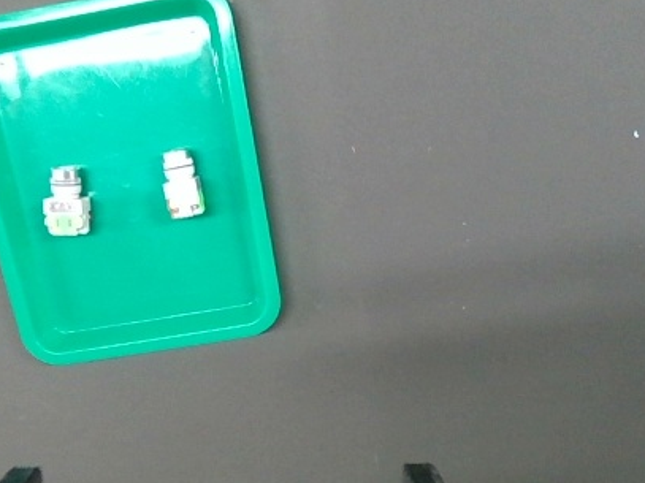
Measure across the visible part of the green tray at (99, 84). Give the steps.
Real size ~ 33.3 cm
Edge pixels: (81, 0), (147, 350)
Size in the image = sqrt((147 - 81)**2 + (350 - 0)**2) = 356 px
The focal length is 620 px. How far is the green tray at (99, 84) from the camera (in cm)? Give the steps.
Depth = focal length * real size / size in the image = 620 * 33.3 / 356 = 58.0 cm
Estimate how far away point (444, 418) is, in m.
0.65
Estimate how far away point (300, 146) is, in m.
0.59
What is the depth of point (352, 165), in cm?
59.0
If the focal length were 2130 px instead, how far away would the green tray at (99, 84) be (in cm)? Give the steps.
Depth = focal length * real size / size in the image = 2130 * 33.3 / 356 = 199.2 cm
